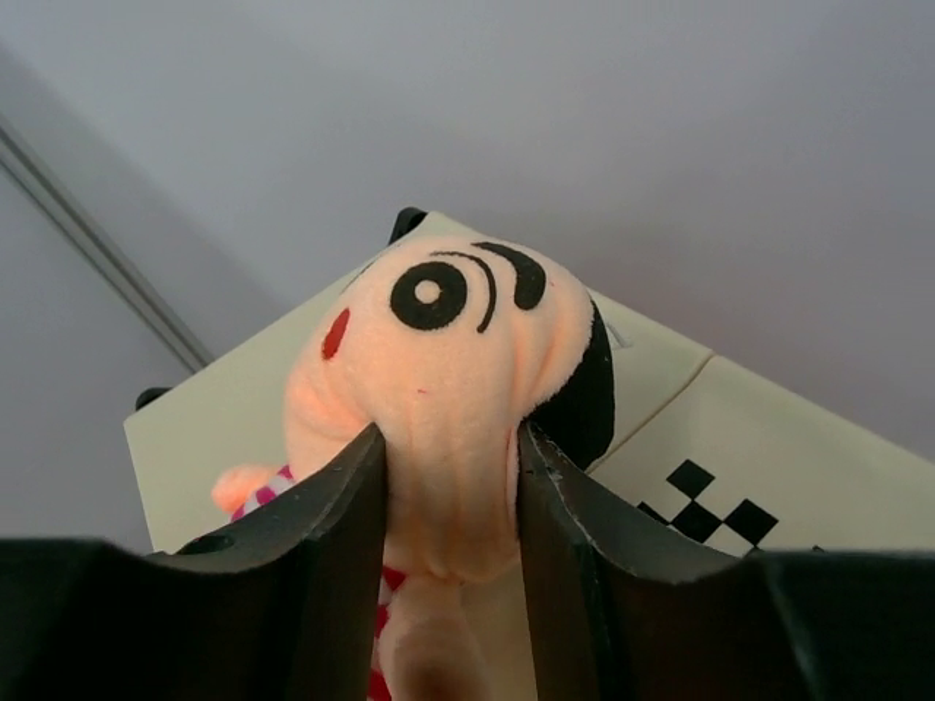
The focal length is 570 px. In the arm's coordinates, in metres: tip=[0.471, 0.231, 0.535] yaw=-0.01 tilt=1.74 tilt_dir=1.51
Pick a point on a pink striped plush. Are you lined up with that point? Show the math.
Pink striped plush: at (395, 580)
Where the gripper would land if lowered straight down: (453, 432)
Offset right in the picture ≈ -0.020 m
Offset up in the picture ≈ -0.030 m
Picture right, in the arm's axes = (cos(yaw), sin(yaw)) = (cos(-0.01), sin(-0.01)) = (1.000, -0.010)
Picture up, in the arm's axes = (-sin(yaw), cos(yaw)) = (0.010, 1.000)
Move = offset right * picture right + offset up * picture up = -0.020 * (1.000, -0.010) + (-0.030) * (0.010, 1.000) = (-0.020, -0.030) m
Target = tip + move = (0.471, 0.231) + (-0.020, -0.030) = (0.451, 0.201) m
Distance to move = sqrt((-0.020)^2 + (-0.030)^2) = 0.036 m
Lined up (within 0.02 m)? 0.036 >= 0.02, so no
